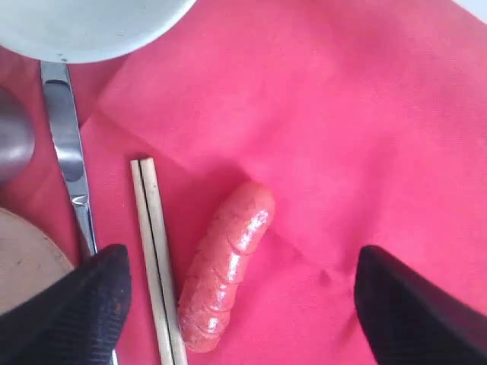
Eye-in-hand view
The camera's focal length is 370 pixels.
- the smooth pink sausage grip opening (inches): 1.0
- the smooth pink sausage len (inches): 3.7
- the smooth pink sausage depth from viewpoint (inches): 7.3
